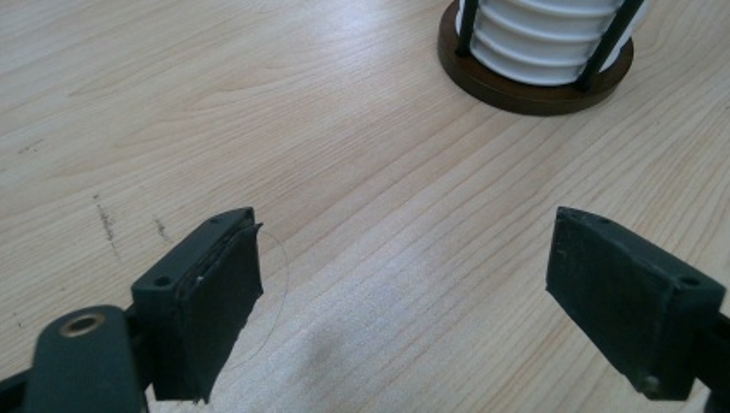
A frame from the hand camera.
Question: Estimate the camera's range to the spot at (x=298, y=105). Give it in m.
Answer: 0.207

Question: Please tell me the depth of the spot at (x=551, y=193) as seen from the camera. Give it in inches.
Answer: 6.8

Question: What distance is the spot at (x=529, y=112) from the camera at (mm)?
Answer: 196

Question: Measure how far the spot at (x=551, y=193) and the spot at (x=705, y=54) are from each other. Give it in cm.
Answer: 14.4

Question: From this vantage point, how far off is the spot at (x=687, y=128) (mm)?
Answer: 190

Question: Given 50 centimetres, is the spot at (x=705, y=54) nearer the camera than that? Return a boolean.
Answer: true

